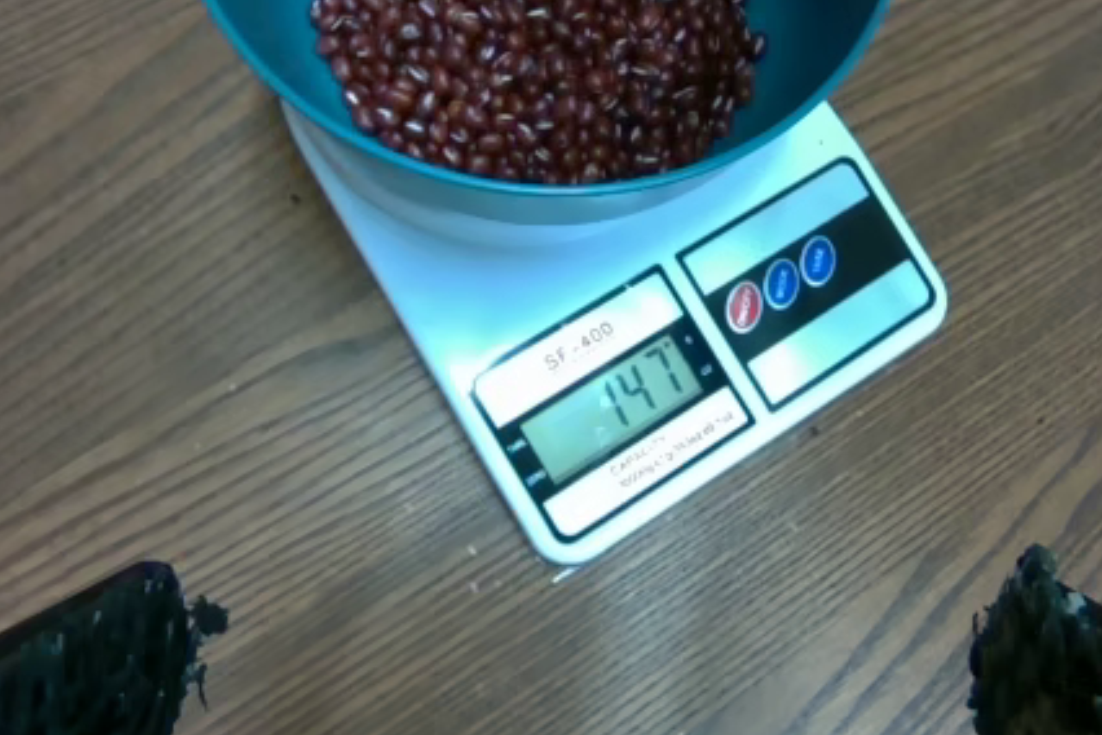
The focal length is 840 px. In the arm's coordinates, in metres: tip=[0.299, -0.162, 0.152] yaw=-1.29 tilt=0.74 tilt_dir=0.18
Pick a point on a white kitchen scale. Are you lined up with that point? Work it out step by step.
White kitchen scale: at (637, 340)
Spot straight below the gripper: (550, 580)
Gap right in the image ≈ 0.023 m
Gap up in the image ≈ 0.068 m
Image right, in the arm's axes = (cos(yaw), sin(yaw)) = (cos(-1.29), sin(-1.29)) = (0.277, -0.961)
Image up, in the arm's axes = (-sin(yaw), cos(yaw)) = (0.961, 0.277)
Move = gap right × image right + gap up × image up = 0.023 × (0.277, -0.961) + 0.068 × (0.961, 0.277) = (0.072, -0.003) m
Target = tip + move = (0.299, -0.162) + (0.072, -0.003) = (0.371, -0.165) m
Distance to move = √(0.072² + (-0.003)²) = 0.072 m
Lined up (within 0.02 m)? 0.072 ≥ 0.02, so no
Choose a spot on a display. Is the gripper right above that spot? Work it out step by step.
Display: at (637, 392)
Spot straight below the gripper: (550, 580)
Gap right in the image ≈ 0.024 m
Gap up in the image ≈ 0.054 m
Image right, in the arm's axes = (cos(yaw), sin(yaw)) = (cos(-1.29), sin(-1.29)) = (0.277, -0.961)
Image up, in the arm's axes = (-sin(yaw), cos(yaw)) = (0.961, 0.277)
Move = gap right × image right + gap up × image up = 0.024 × (0.277, -0.961) + 0.054 × (0.961, 0.277) = (0.059, -0.008) m
Target = tip + move = (0.299, -0.162) + (0.059, -0.008) = (0.358, -0.170) m
Distance to move = √(0.059² + (-0.008)²) = 0.060 m
Lined up (within 0.02 m)? 0.060 ≥ 0.02, so no
